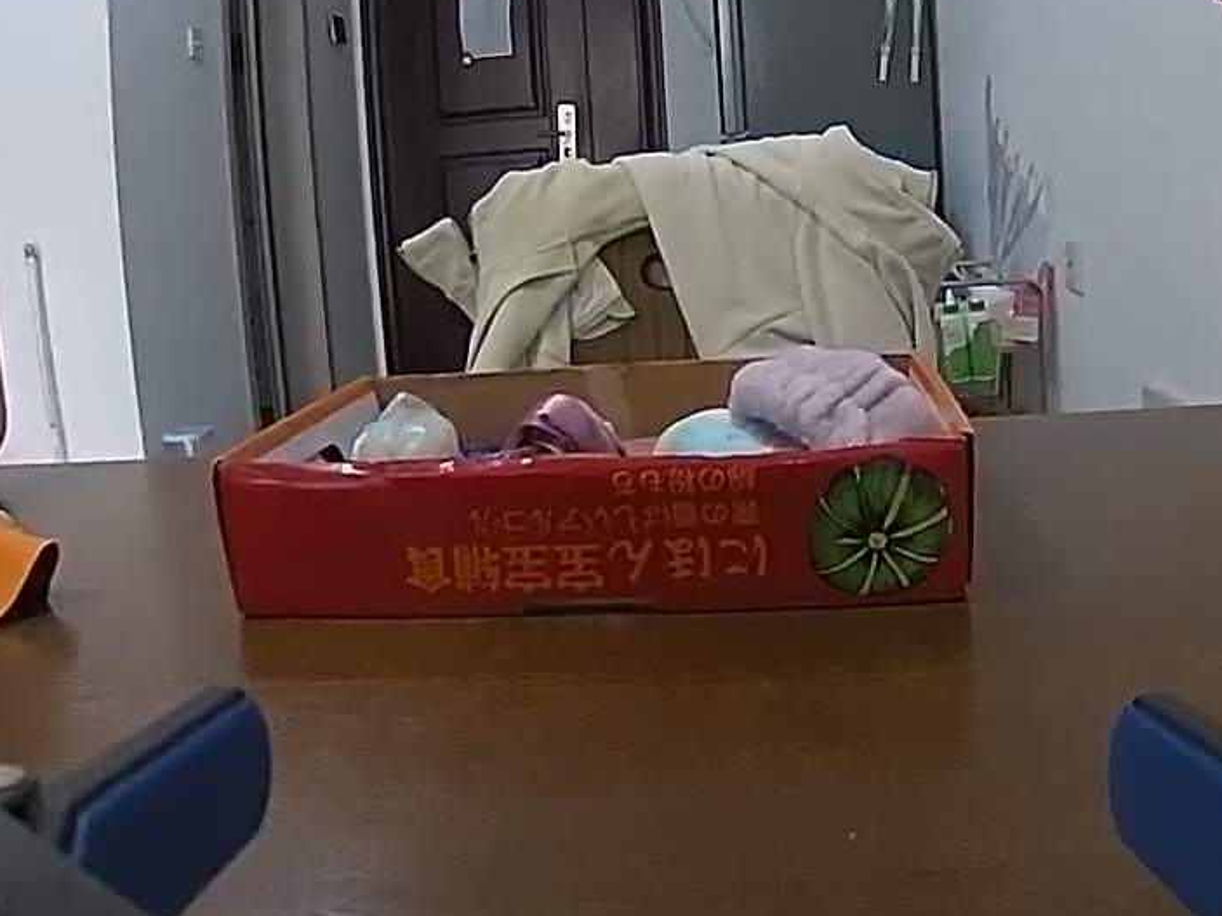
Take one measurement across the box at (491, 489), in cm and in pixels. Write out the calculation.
Actual span ≈ 32.3 cm
Opposite edges: (214, 495), (972, 480)
Span in the image = sqrt((972 - 214)^2 + (495 - 480)^2) = 758 px
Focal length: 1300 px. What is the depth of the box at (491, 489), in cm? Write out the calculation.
Depth = focal length * actual span / span in the image = 1300 * 32.3 / 758 = 55.4 cm
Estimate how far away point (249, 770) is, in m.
0.121
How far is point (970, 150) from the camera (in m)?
2.876
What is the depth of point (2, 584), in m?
0.556
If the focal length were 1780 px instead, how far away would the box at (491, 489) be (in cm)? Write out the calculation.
Depth = focal length * actual span / span in the image = 1780 * 32.3 / 758 = 75.8 cm
